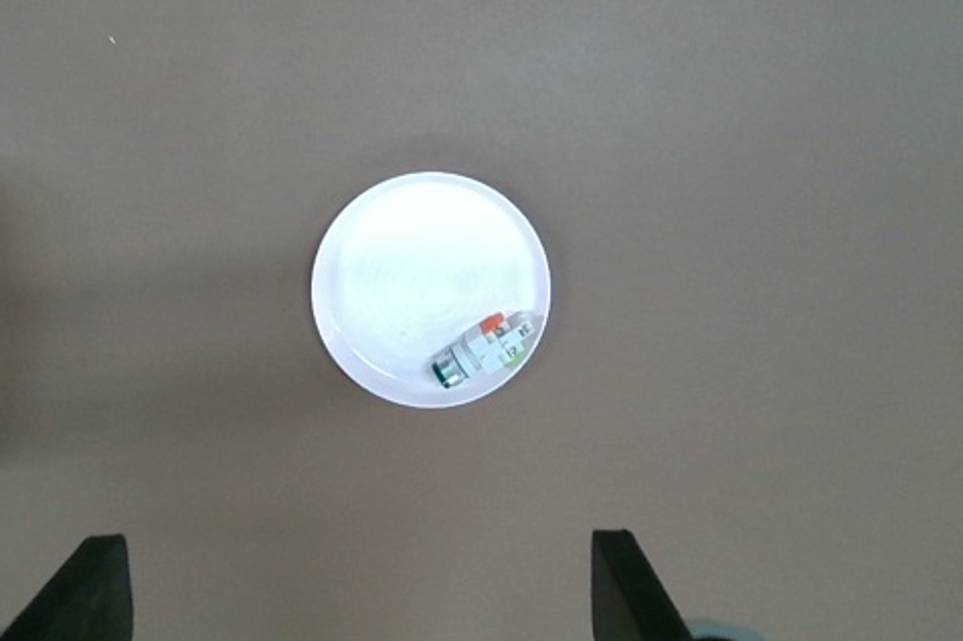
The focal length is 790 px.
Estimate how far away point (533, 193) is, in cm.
61.0
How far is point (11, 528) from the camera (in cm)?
65.5
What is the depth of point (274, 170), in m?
0.61
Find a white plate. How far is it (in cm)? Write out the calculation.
Location: (429, 253)
Endpoints: (312, 290), (549, 290)
Size in pixels = 549 - 312 = 237 px
Real size: about 18.4 cm
Depth = focal length * real size / size in pixels = 790 * 18.4 / 237 = 61.3 cm
